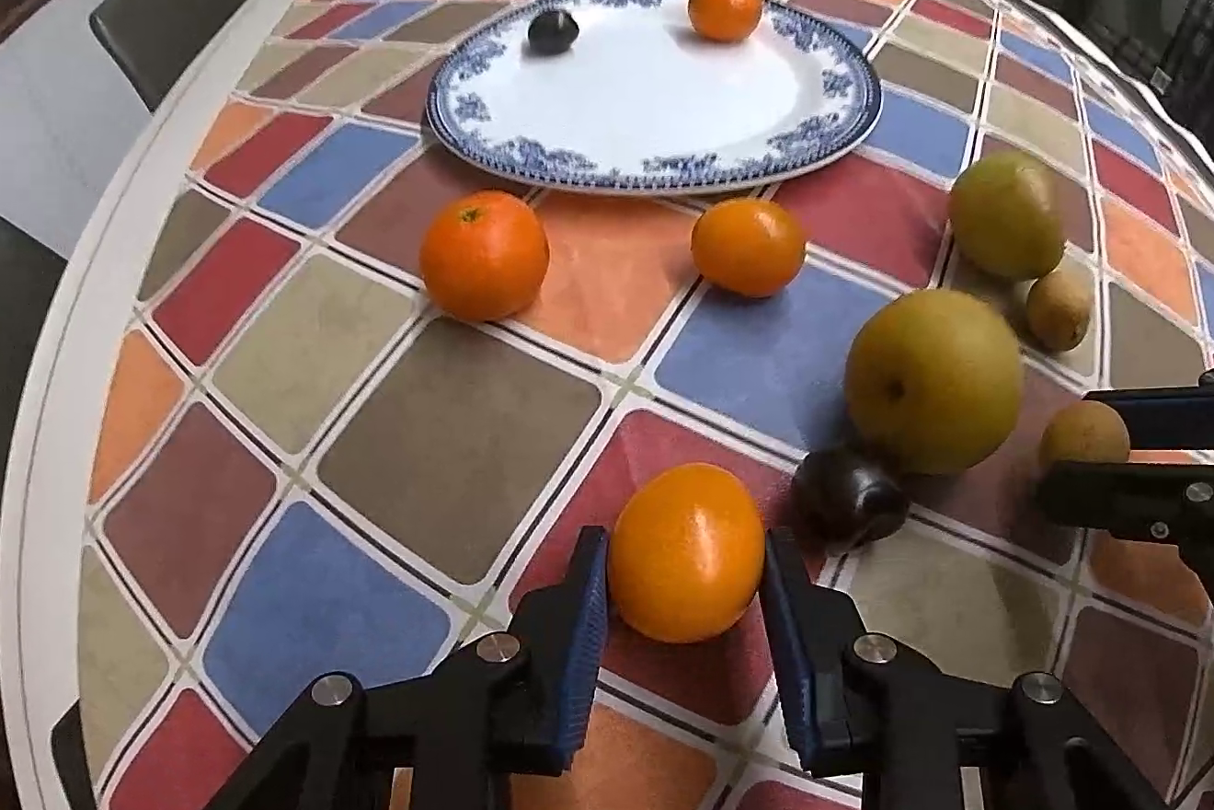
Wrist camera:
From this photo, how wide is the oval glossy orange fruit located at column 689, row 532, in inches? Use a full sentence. The width of the oval glossy orange fruit located at column 689, row 532 is 1.2 inches.
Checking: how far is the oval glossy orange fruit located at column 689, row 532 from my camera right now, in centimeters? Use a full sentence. The distance from the camera to the oval glossy orange fruit located at column 689, row 532 is 10.5 centimeters.
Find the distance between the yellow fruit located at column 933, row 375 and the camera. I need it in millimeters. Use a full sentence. The yellow fruit located at column 933, row 375 appears at a camera distance of 121 millimeters.
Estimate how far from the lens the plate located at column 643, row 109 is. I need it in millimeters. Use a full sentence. The estimated depth of the plate located at column 643, row 109 from the camera is 227 millimeters.
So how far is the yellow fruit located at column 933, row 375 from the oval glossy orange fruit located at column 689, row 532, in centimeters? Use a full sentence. Measured point to point, the yellow fruit located at column 933, row 375 and the oval glossy orange fruit located at column 689, row 532 are 6.6 centimeters apart.
